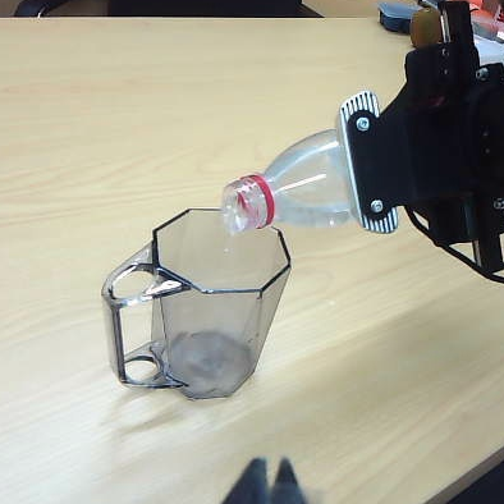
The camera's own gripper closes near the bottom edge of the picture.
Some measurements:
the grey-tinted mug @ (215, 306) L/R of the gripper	left
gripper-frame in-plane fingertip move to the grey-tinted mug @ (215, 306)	2.1 inches to the left; 4.0 inches down
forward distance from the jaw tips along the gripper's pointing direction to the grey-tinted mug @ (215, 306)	7.8 inches
